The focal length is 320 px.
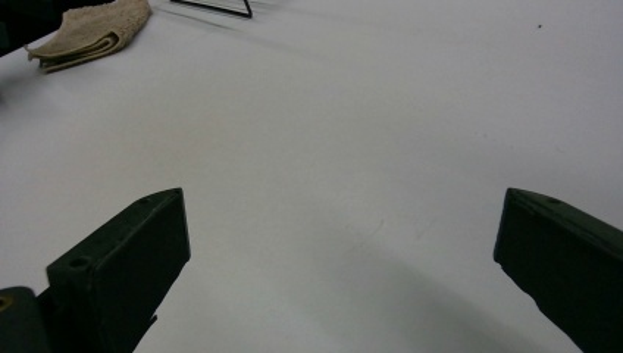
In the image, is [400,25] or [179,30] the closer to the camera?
[400,25]

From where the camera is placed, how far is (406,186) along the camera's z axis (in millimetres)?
170

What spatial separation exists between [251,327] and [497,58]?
0.749 ft

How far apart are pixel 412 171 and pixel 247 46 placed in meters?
0.22

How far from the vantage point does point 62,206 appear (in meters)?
0.23

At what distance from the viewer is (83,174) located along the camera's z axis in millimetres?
244

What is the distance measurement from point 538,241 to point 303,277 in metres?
0.10

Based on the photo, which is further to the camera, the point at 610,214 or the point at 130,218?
the point at 610,214

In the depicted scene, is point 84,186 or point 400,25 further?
point 400,25

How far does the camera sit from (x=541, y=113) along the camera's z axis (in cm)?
18.0

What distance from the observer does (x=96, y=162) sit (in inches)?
9.87

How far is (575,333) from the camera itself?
6.8cm

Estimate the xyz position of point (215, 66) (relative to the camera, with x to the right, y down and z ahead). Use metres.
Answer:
(-0.092, -0.105, 0.306)

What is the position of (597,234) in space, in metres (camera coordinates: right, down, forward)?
(0.057, 0.012, 0.063)

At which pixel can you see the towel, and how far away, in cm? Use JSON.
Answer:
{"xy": [90, 33], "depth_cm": 40.7}

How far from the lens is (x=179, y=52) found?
34.7 cm

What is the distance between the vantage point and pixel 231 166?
21.1 centimetres

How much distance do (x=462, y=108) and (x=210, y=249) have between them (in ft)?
0.56
